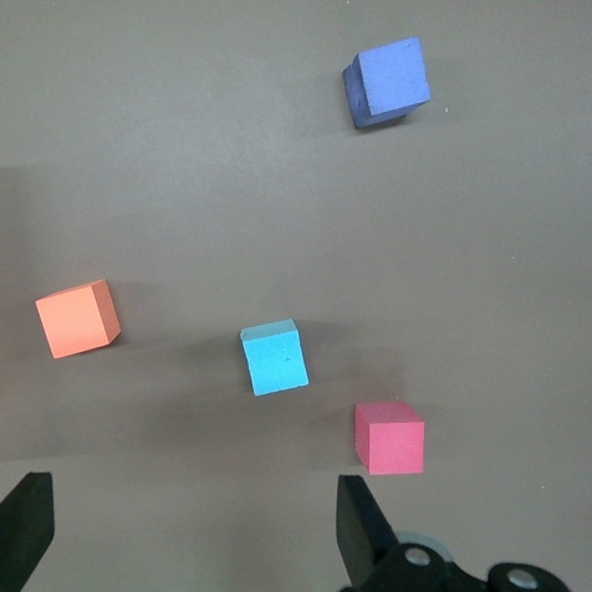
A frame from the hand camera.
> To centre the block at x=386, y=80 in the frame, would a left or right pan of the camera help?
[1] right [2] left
1
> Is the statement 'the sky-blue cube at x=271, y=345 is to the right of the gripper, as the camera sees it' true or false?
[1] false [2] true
2
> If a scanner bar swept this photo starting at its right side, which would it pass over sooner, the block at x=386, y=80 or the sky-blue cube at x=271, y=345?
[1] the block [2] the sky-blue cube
1
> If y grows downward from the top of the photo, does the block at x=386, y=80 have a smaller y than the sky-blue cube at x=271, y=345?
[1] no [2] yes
2
